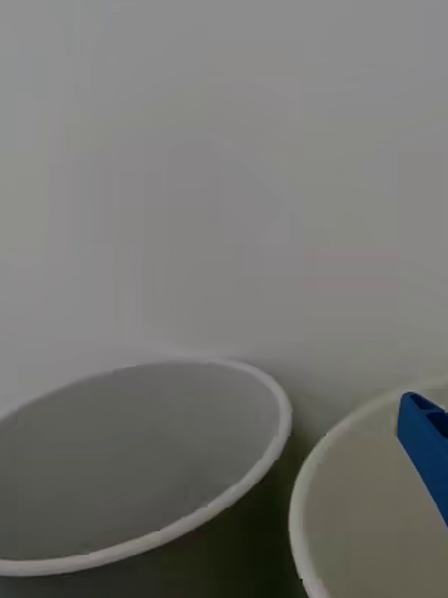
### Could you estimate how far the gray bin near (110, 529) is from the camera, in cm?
39.6 cm

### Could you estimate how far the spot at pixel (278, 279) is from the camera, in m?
0.344 m

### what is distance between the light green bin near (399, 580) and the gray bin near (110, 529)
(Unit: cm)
19.1 cm

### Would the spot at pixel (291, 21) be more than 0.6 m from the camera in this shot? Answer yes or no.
no

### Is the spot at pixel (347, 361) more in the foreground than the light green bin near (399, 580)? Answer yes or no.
no

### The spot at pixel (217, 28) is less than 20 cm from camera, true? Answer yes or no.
no

